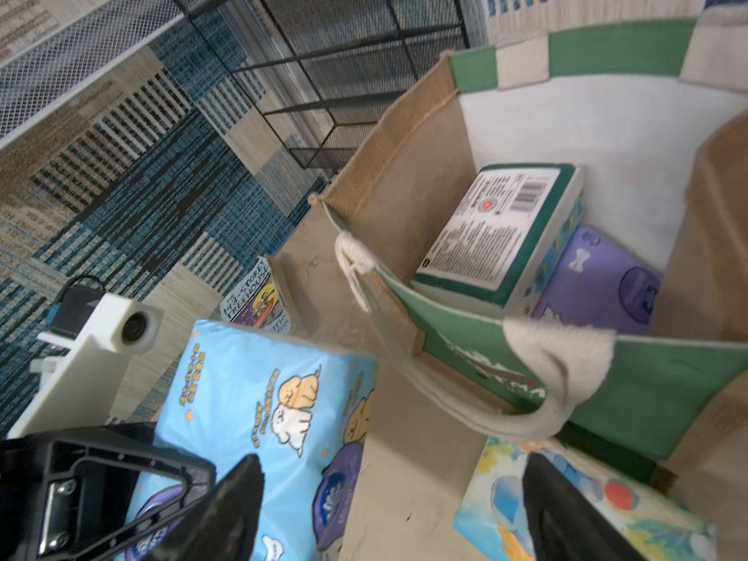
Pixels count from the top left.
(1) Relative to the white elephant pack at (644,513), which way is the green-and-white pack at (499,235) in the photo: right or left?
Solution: Left
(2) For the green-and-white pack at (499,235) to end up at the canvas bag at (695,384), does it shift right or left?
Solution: Right
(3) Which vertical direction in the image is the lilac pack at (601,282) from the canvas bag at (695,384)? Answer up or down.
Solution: Up
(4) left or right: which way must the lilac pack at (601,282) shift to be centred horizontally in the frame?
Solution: Left
